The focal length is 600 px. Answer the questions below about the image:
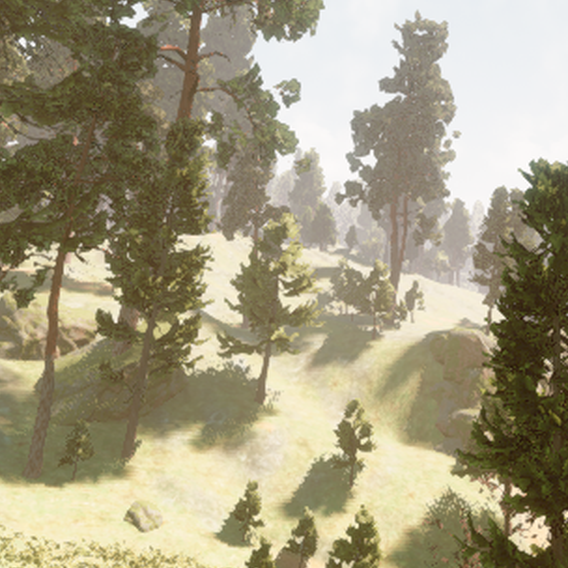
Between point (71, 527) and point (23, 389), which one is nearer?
point (71, 527)

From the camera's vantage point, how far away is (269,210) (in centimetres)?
7412

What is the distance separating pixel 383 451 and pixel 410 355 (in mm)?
13038

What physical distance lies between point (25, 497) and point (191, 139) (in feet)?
81.4

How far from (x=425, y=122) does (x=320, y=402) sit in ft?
125

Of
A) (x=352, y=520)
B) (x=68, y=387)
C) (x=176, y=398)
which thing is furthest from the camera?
(x=176, y=398)

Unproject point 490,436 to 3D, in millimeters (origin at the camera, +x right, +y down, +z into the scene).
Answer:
(18296, 13197, 51485)

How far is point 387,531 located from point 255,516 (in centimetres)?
891

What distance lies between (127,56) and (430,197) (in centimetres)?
4458

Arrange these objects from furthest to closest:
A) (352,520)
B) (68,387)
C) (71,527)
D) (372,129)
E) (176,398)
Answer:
(372,129), (176,398), (68,387), (352,520), (71,527)

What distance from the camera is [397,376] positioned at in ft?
194

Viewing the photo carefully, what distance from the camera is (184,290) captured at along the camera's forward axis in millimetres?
45919

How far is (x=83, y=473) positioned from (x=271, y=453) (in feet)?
42.0

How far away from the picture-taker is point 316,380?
6195 centimetres

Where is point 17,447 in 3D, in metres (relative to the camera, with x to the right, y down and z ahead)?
(-16.83, 10.41, 45.44)

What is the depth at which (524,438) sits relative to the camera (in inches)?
876

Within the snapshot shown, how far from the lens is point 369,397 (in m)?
58.7

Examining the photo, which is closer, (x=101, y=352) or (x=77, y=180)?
(x=77, y=180)

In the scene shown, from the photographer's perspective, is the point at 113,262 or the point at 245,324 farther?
the point at 245,324

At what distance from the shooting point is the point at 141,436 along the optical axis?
49455mm

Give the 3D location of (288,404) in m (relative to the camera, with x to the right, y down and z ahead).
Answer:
(1.04, 10.65, 56.84)

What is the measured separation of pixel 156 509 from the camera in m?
39.8

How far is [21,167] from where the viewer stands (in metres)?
37.2
